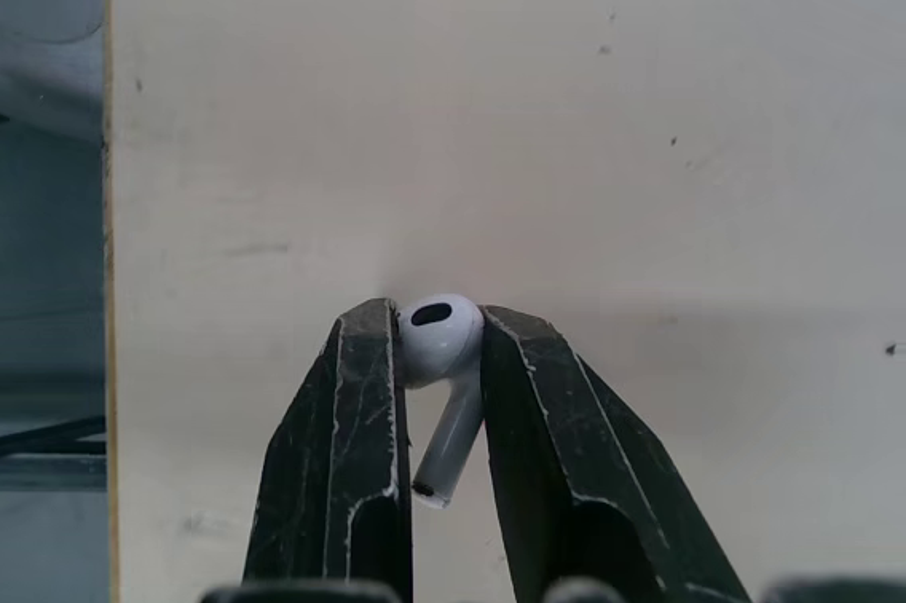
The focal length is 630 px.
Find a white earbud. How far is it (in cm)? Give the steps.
Pixel: (441, 353)
Edge pixels: (441, 295), (441, 508)
Size in pixels = 508 - 295 = 213 px
Physical size ≈ 3.2 cm
Depth = focal length * physical size / size in pixels = 630 * 3.2 / 213 = 9.5 cm
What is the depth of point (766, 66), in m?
0.10
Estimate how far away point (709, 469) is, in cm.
9.3
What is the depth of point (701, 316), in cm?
9.6
